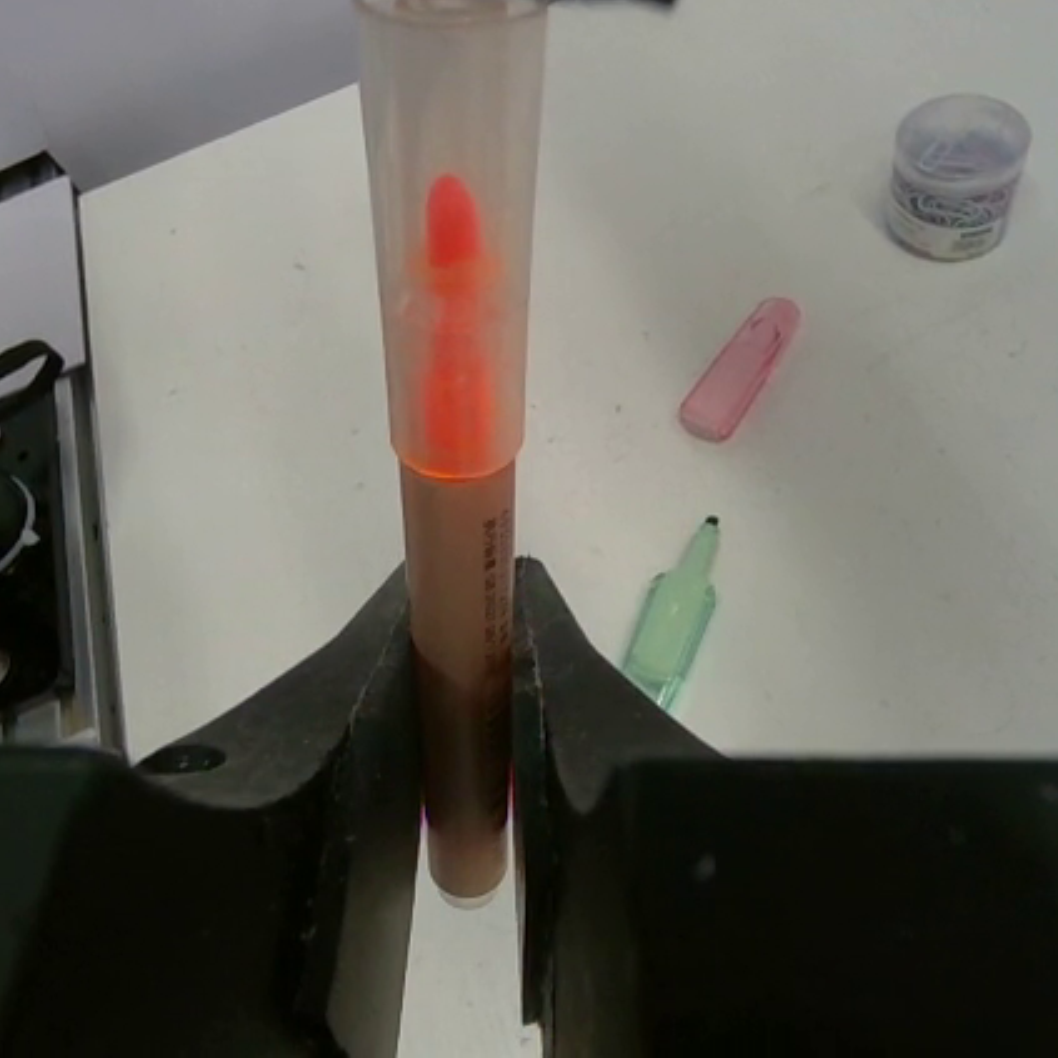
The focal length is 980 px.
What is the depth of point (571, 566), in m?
0.44
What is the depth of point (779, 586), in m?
0.41
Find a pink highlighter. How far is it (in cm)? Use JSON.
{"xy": [729, 388], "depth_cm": 45.5}
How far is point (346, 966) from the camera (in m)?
0.07
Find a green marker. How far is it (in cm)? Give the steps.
Position in the image: (679, 606)
Edge pixels: (646, 596), (709, 620)
Apparent size = sqrt((709 - 646)^2 + (620 - 596)^2) = 67 px
True size: about 2.7 cm
Depth = focal length * true size / apparent size = 980 * 2.7 / 67 = 39.5 cm
